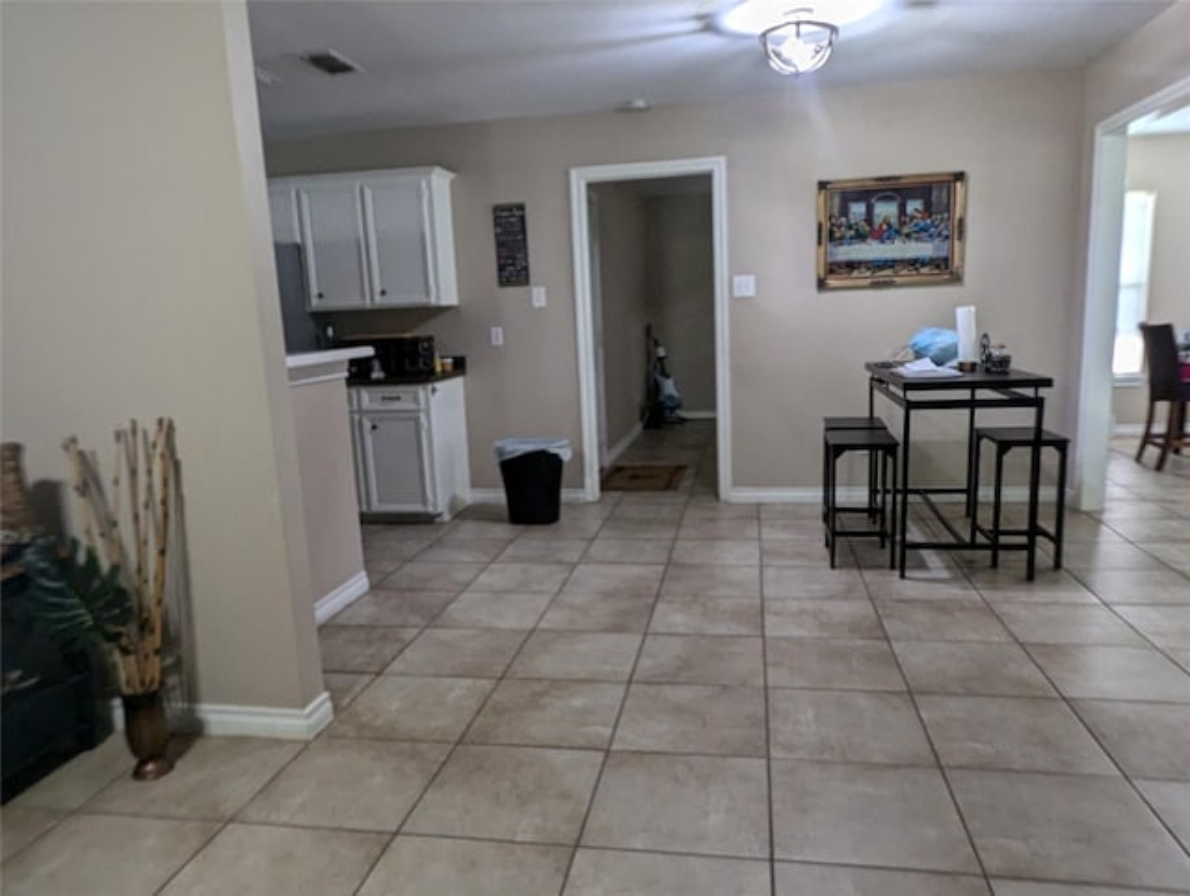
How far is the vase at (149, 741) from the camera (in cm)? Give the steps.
Endpoints: (141, 693), (154, 779)
Real span: about 22.8 cm
Span in the image = sqrt((154 - 141)^2 + (779 - 693)^2) = 87 px
Focal length: about 790 px
Distance = focal length * real span / span in the image = 790 * 22.8 / 87 = 207.0 cm
